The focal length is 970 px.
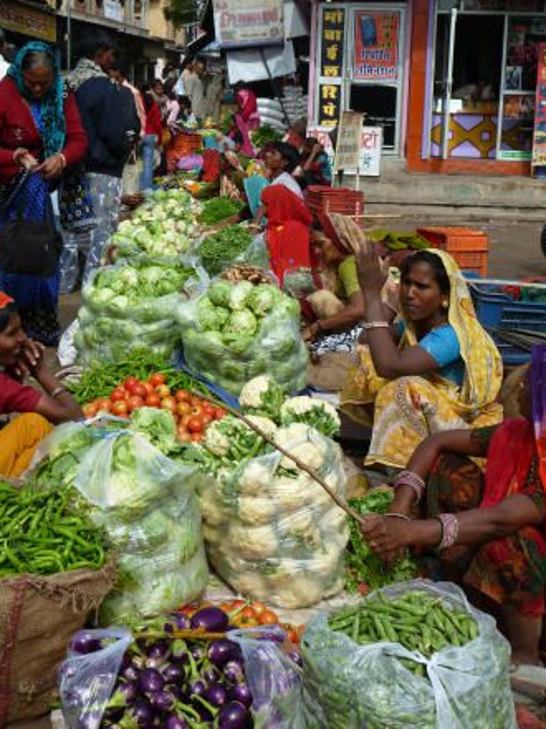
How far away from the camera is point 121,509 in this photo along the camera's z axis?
9.71 feet

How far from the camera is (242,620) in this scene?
2931 millimetres

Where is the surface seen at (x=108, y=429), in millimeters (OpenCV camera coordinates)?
(-576, 228, 3397)

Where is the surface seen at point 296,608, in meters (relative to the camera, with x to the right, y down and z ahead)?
(0.08, 0.86, 3.47)

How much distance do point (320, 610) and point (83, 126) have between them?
4703 millimetres

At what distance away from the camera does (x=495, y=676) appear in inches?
96.4

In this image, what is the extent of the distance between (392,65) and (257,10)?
5137 millimetres

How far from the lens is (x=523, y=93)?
1488 cm

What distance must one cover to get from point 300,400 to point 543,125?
38.4 ft

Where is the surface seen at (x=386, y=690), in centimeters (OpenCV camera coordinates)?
(27, 78, 238)

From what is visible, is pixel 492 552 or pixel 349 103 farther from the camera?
pixel 349 103

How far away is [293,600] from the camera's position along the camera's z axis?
3.43m

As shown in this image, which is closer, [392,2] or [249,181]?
[249,181]

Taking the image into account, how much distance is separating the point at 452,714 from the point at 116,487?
1188 mm

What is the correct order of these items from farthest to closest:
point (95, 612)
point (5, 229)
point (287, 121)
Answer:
point (287, 121)
point (5, 229)
point (95, 612)

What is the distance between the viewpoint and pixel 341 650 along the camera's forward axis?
249cm

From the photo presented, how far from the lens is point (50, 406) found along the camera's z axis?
3568 millimetres

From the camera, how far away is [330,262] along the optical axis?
6.14 m

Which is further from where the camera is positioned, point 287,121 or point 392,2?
point 287,121

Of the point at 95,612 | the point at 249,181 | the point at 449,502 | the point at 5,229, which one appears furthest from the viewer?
the point at 249,181

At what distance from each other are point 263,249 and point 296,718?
14.9 ft

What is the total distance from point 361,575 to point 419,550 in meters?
0.26

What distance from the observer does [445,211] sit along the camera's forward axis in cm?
1406
